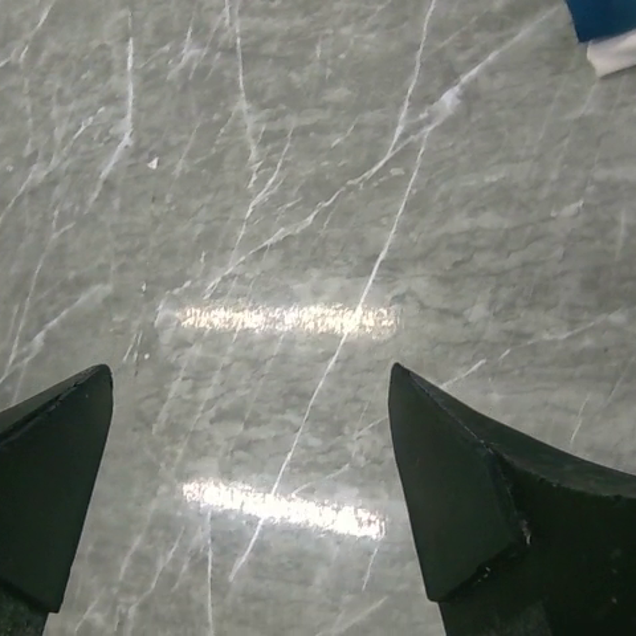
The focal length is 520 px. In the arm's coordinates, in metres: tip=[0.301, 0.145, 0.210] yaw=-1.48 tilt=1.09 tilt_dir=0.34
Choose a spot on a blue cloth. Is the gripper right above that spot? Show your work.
Blue cloth: at (598, 19)
Where the gripper would land: (401, 390)
Error right in the picture: about 0.122 m
Error up in the picture: about 0.199 m
Picture right, in the arm's axes = (cos(yaw), sin(yaw)) = (cos(-1.48), sin(-1.48)) = (0.091, -0.996)
Picture up, in the arm's axes = (-sin(yaw), cos(yaw)) = (0.996, 0.091)
Move = error right * picture right + error up * picture up = 0.122 * (0.091, -0.996) + 0.199 * (0.996, 0.091) = (0.209, -0.103) m
Goal = tip + move = (0.301, 0.145) + (0.209, -0.103) = (0.510, 0.042) m
Distance to move = sqrt(0.209^2 + (-0.103)^2) = 0.233 m
Lined up (within 0.02 m)? 0.233 >= 0.02, so no
